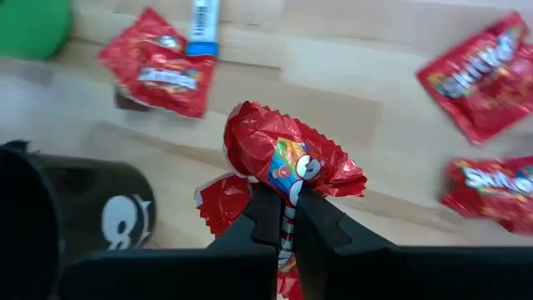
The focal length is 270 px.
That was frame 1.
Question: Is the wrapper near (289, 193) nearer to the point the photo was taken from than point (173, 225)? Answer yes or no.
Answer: yes

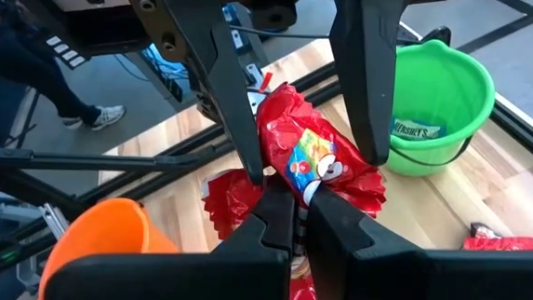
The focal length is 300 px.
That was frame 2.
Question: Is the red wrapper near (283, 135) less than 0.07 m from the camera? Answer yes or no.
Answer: no

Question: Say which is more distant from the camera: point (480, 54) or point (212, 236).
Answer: point (480, 54)

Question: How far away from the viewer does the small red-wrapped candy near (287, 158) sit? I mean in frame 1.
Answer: 0.09 m

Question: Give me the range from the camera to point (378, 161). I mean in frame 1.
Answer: 0.23 m

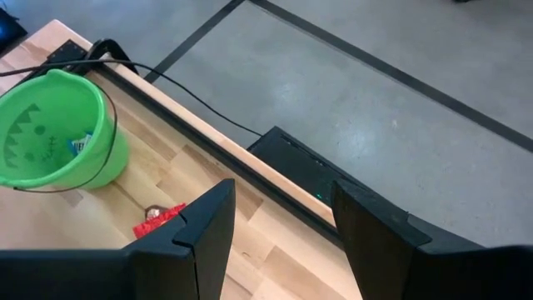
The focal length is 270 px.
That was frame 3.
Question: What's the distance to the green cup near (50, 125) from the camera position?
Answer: 0.43 m

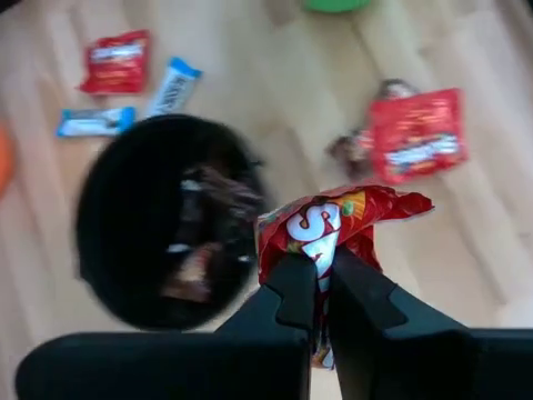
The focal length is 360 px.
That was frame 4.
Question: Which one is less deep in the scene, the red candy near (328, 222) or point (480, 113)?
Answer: the red candy near (328, 222)

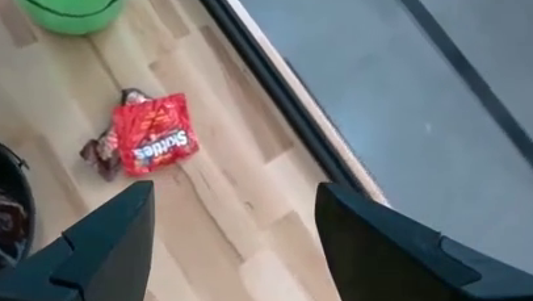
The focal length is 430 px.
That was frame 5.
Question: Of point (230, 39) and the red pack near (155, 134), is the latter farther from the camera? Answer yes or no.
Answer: no

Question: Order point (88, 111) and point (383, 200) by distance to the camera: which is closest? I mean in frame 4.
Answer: point (383, 200)

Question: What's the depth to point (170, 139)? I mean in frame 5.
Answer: 0.43 m

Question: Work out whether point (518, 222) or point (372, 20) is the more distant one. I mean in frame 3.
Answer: point (372, 20)

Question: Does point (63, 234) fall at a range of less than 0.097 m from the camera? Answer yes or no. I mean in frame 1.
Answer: no

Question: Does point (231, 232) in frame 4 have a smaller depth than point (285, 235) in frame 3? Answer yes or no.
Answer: yes

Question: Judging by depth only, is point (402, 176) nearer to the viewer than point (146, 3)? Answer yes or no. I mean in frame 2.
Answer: no

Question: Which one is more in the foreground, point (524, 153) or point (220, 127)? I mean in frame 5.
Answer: point (220, 127)

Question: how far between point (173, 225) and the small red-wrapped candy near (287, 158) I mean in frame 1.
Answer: 0.25 m

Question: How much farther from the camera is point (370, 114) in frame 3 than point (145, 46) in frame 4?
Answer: 1.04 m

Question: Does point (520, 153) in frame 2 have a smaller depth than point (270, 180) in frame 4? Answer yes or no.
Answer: no

